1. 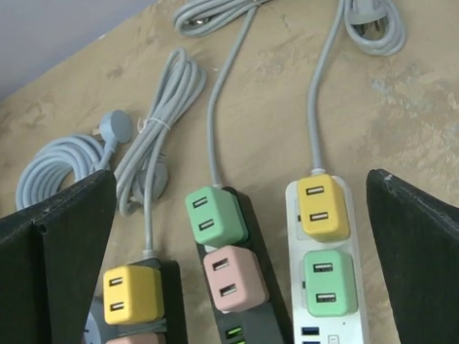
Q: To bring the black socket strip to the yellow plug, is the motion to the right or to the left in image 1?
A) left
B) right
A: A
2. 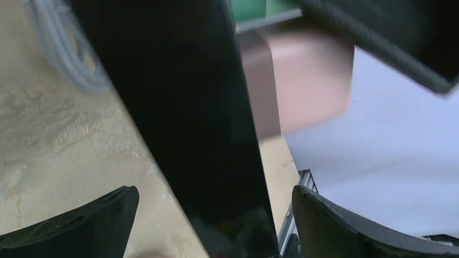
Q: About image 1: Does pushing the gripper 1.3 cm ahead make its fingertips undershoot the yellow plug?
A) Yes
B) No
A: A
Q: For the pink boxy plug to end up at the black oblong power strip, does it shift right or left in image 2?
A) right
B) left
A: B
